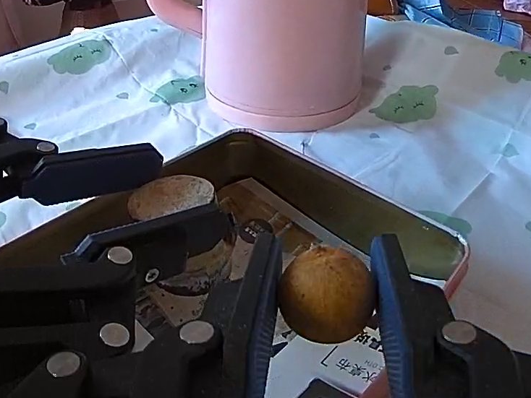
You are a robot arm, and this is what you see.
[INFO] width of the small yellow-brown round fruit at (x=326, y=292): 23 millimeters
